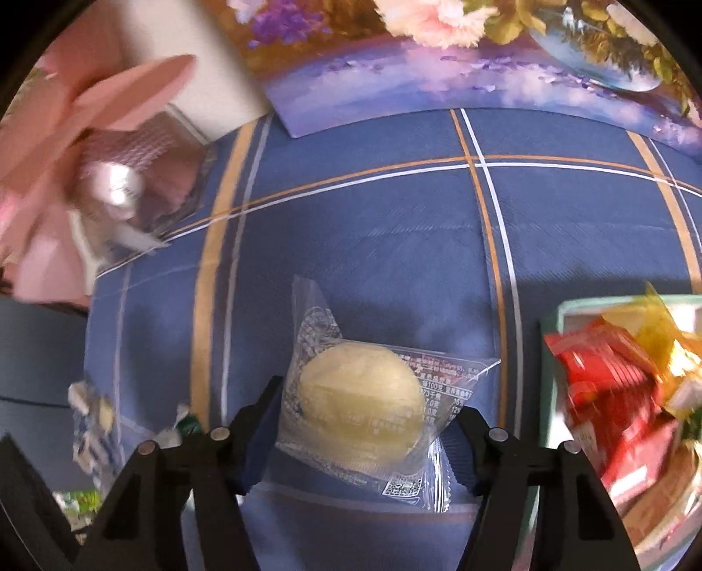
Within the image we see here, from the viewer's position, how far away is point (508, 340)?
13.3cm

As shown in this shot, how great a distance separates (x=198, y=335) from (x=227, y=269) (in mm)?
62

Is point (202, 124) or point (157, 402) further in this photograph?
point (202, 124)

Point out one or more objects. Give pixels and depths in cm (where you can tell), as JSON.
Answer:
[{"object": "pink box", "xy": [132, 175]}, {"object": "tray", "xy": [551, 395], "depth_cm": 9.5}, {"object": "clear-wrapped yellow pastry", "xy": [360, 408]}]

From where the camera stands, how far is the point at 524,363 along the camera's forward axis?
12.7 cm

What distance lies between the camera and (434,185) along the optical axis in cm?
16.6

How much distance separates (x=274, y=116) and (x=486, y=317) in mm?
304

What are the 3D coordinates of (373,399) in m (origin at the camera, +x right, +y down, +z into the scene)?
(0.006, 0.031, 0.088)

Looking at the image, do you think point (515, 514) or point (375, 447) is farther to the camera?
point (375, 447)

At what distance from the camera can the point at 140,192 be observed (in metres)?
0.14

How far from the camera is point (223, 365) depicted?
0.19m

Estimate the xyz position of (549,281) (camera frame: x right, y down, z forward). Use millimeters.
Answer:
(116, -16, 130)

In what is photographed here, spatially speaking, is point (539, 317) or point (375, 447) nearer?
point (375, 447)

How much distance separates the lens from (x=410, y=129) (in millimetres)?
183

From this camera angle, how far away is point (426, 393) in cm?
9.2

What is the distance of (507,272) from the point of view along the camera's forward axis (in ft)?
0.46

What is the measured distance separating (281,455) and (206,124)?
37.6 cm

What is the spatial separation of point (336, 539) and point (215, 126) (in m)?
0.45
